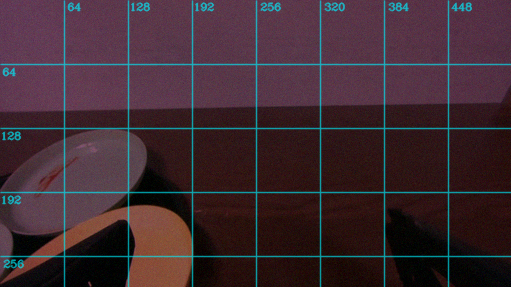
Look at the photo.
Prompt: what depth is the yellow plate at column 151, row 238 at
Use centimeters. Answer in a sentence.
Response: The estimated depth of the yellow plate at column 151, row 238 from the camera is 26.5cm.

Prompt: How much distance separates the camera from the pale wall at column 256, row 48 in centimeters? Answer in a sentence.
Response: The distance between the lens and the pale wall at column 256, row 48 is 54.2cm.

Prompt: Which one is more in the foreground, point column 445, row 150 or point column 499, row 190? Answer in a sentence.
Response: In this photo, of point column 445, row 150 and point column 499, row 190, the one closer to the camera is point column 499, row 190.

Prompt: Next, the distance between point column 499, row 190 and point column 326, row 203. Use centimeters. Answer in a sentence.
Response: Going straight from point column 499, row 190 to point column 326, row 203 covers 23.7cm.

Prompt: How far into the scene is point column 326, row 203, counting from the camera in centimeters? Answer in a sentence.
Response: Relative to the camera, point column 326, row 203 sits at a depth of 33.8cm.

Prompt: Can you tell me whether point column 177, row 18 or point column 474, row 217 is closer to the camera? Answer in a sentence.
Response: Between point column 474, row 217 and point column 177, row 18, the nearer to the camera turns out to be point column 474, row 217.

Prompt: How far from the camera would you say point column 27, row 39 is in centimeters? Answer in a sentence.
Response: The range from the camera to point column 27, row 39 is 54.8cm.

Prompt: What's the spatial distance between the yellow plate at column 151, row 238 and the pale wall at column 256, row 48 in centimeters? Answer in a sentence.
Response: The distance from the yellow plate at column 151, row 238 to the pale wall at column 256, row 48 is 42.0cm.

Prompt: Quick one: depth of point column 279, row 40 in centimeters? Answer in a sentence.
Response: Seen from the camera, point column 279, row 40 lies at a depth of 53.2cm.

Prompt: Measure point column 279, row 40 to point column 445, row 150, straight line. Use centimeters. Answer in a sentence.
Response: Point column 279, row 40 and point column 445, row 150 sit about 36.6cm from each other.

